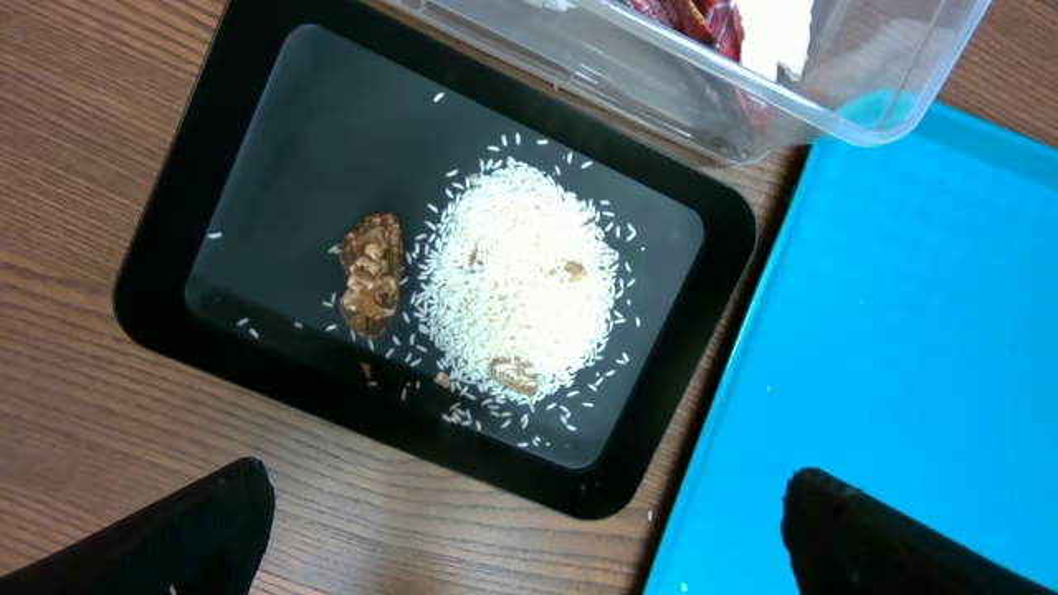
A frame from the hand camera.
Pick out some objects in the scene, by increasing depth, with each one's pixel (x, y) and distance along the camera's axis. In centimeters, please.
clear plastic container: [873, 68], 23.1 cm
brown walnut piece: [371, 253], 26.3 cm
white tissue: [776, 32], 26.9 cm
black tray: [303, 121], 27.6 cm
white rice pile: [516, 266], 29.2 cm
brown walnut piece: [514, 374], 30.0 cm
blue tray: [898, 339], 32.2 cm

